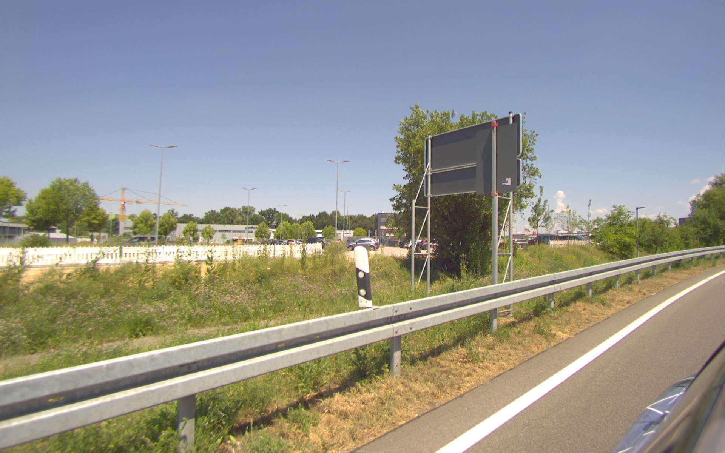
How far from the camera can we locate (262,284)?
12.4m

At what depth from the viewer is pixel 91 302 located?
926 centimetres

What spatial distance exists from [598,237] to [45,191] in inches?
2951

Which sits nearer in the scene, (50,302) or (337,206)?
(50,302)

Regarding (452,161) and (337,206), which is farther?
(337,206)

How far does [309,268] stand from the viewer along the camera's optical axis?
47.6 feet

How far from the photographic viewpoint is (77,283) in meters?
9.65

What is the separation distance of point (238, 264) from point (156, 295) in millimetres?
3085

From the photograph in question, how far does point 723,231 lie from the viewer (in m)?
47.2

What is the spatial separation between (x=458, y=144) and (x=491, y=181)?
2686 mm

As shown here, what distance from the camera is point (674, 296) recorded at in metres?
8.33

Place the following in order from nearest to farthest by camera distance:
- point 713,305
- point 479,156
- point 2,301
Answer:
point 479,156
point 713,305
point 2,301

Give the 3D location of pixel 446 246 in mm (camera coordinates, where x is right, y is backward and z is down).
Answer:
(4219, -17822, 1121)

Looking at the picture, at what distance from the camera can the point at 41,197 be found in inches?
2311

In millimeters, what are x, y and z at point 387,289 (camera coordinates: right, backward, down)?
(1139, -14466, 2499)

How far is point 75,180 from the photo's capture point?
6207 centimetres

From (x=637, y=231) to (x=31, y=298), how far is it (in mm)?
38156

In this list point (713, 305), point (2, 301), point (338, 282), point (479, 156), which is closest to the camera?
point (479, 156)

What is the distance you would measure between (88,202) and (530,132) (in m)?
71.1

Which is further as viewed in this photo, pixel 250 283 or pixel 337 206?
pixel 337 206

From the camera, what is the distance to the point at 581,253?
27761 millimetres

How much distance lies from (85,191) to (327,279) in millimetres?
65485

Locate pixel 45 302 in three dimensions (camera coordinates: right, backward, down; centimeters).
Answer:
(-742, -890, 185)
